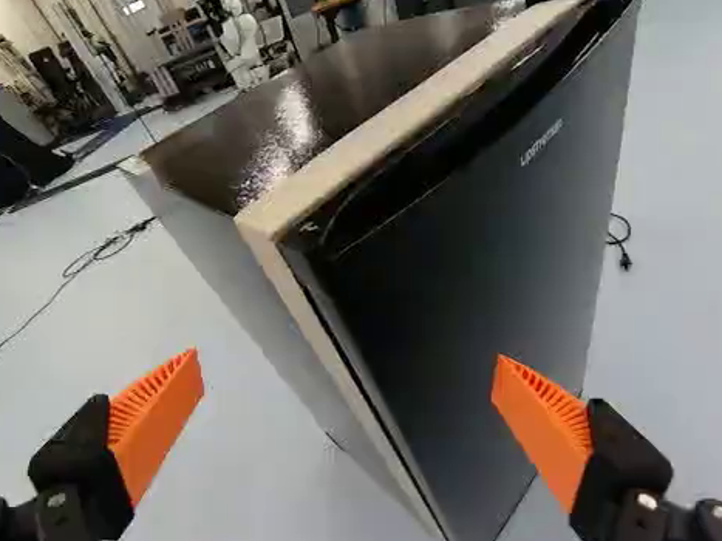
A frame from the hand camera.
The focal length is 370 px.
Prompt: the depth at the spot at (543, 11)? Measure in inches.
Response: 15.0

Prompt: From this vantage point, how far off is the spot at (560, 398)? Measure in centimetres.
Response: 14.6

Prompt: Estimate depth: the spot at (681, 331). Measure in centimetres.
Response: 90.5

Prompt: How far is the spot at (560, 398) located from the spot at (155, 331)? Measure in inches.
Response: 65.5

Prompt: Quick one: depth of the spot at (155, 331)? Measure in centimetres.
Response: 150.6

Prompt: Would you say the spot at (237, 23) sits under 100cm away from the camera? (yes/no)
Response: no

